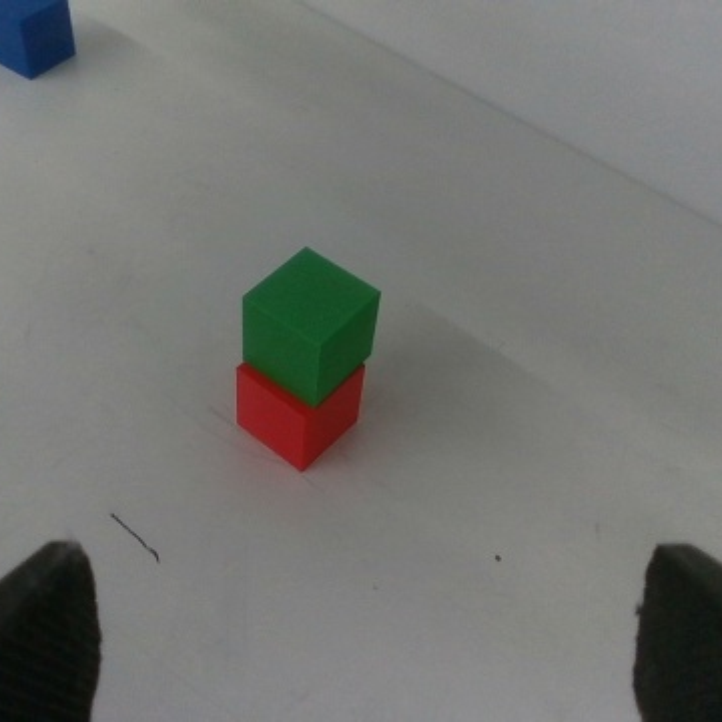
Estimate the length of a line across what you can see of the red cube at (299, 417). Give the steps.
True span ≈ 6.6 cm
Edge pixels: (236, 416), (355, 418)
Span in pixels = √((355 - 236)² + (418 - 416)²) = 119 px
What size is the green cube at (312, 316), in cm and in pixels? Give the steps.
True span ≈ 6.7 cm
Edge pixels: (270, 378), (344, 271)
Span in pixels = √((344 - 270)² + (378 - 271)²) = 130 px
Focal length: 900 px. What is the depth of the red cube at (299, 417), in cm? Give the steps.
Distance from the camera = focal length · true span / span in pixels = 900 · 6.6 / 119 = 49.9 cm
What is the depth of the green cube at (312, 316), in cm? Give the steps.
Distance from the camera = focal length · true span / span in pixels = 900 · 6.7 / 130 = 46.4 cm
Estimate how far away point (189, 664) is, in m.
0.42
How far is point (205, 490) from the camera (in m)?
0.48
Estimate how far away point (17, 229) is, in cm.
60.7
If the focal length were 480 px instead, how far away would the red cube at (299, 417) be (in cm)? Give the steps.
Distance from the camera = focal length · true span / span in pixels = 480 · 6.6 / 119 = 26.6 cm
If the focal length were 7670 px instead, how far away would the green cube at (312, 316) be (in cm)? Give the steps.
Distance from the camera = focal length · true span / span in pixels = 7670 · 6.7 / 130 = 395.3 cm
